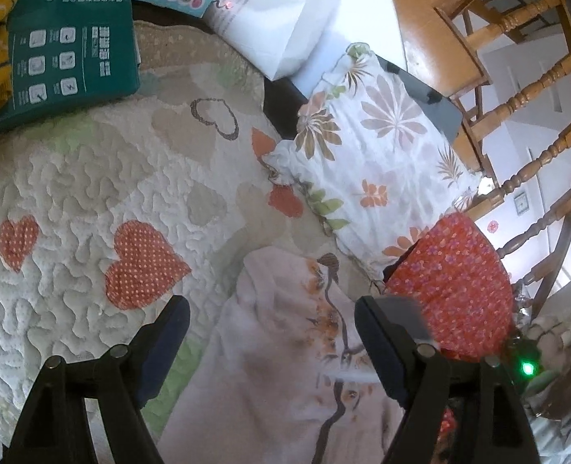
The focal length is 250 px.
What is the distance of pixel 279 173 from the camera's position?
0.466 metres

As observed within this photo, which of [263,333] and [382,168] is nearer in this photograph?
[263,333]

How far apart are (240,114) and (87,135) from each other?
1.088 feet

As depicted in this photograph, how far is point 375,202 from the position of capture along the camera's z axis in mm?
518

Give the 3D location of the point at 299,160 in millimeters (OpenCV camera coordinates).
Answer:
(29, -143, 494)

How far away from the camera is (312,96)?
0.527 metres

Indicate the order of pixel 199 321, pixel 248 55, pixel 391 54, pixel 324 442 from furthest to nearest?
pixel 391 54 > pixel 248 55 > pixel 324 442 > pixel 199 321

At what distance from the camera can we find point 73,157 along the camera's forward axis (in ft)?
0.570

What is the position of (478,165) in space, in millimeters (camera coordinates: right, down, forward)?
(593, -199, 590)

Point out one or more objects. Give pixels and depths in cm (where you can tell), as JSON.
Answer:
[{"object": "pale pink garment", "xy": [275, 366], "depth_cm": 27.9}, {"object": "green package", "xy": [69, 61]}, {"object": "white pillow", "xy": [379, 147], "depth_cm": 49.6}, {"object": "red flowered cloth", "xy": [461, 279], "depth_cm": 63.4}, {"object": "quilted cover", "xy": [69, 184], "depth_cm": 16.4}]

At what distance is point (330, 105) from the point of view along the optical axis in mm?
500

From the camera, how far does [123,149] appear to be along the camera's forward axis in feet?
0.755

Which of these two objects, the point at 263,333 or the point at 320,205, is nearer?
the point at 263,333

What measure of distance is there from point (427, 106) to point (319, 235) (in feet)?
1.499

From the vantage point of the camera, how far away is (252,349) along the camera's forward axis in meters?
0.266

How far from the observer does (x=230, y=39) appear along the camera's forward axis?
0.431m

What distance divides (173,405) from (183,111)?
38.2cm

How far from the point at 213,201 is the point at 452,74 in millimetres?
734
